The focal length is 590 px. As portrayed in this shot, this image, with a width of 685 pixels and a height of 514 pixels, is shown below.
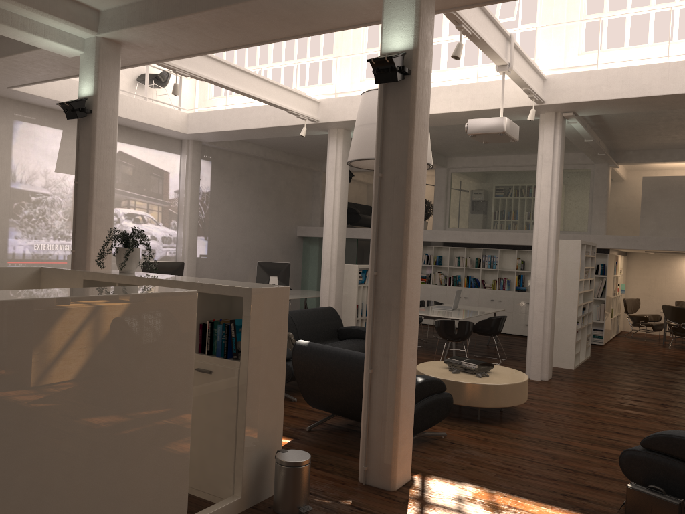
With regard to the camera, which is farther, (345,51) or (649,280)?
(649,280)

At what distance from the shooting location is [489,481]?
602cm

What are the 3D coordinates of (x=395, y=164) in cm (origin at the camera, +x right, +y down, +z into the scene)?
(51, -88, 566)

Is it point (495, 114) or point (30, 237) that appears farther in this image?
point (30, 237)

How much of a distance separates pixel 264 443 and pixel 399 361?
1.44 meters

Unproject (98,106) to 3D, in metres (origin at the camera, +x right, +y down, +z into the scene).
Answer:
(-3.33, -2.06, 8.11)

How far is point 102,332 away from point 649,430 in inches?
295

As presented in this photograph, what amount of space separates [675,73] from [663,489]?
22.6ft

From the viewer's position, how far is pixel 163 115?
1434 centimetres

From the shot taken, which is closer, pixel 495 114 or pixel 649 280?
pixel 495 114

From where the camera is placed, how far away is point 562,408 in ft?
29.9

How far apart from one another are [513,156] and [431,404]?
1248 cm

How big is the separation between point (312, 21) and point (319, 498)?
17.5ft

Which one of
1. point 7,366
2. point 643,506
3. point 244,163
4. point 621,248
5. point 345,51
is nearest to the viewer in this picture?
point 7,366

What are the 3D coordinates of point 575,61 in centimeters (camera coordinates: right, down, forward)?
(440, -369, 1119)

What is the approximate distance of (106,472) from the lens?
388cm

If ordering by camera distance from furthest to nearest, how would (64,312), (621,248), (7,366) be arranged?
(621,248) > (64,312) > (7,366)

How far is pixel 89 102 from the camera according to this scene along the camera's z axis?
26.6 feet

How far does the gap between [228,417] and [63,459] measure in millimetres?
1685

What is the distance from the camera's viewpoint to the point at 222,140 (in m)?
15.9

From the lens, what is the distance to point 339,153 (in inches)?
531

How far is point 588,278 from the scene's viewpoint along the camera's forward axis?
13.5 metres

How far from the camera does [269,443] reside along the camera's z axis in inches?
210
